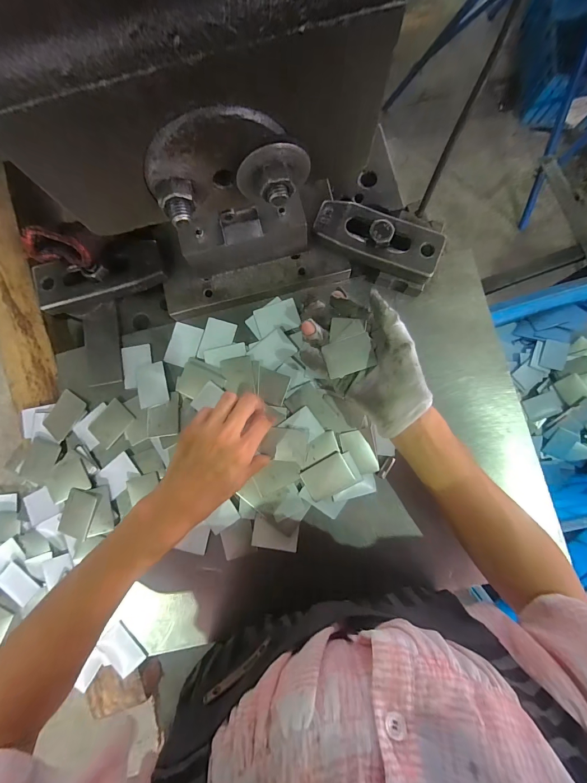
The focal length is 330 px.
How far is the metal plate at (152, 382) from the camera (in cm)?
37.2
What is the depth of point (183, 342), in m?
0.374
